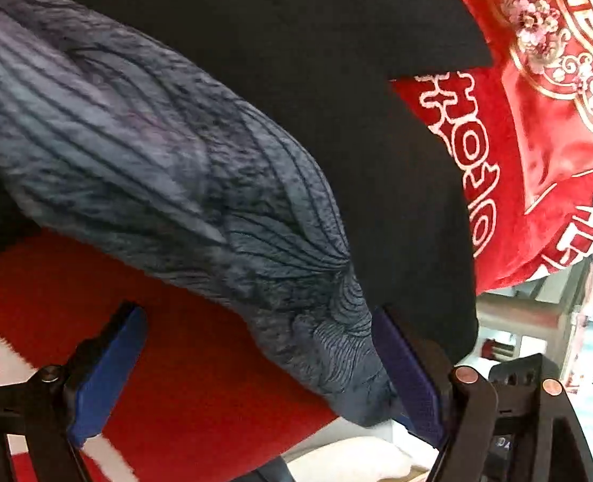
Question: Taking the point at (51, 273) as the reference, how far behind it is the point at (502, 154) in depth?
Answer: 186 millimetres

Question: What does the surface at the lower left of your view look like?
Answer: Red fabric with a white stripe

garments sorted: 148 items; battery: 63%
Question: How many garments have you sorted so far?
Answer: I have sorted 148 garments so far.

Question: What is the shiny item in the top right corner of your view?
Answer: Red satin fabric with embroidered flowers

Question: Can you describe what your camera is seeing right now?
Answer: My two gripper fingers with blue pads are over a dark grey, line-patterned piece of fabric, with black cloth and red fabrics with white lettering and markings around it.

